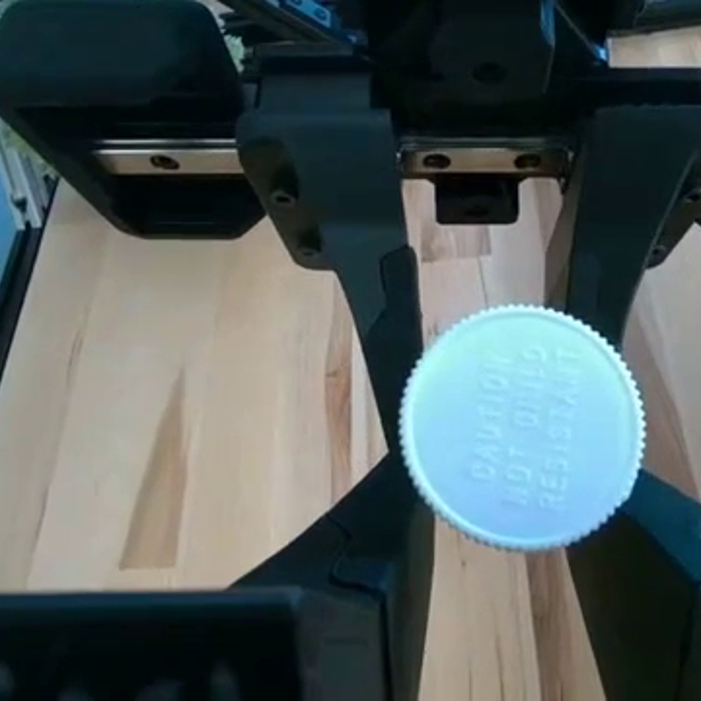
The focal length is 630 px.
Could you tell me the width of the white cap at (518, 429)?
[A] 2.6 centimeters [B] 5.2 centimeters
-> A
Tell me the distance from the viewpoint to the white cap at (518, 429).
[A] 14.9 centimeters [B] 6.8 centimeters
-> B
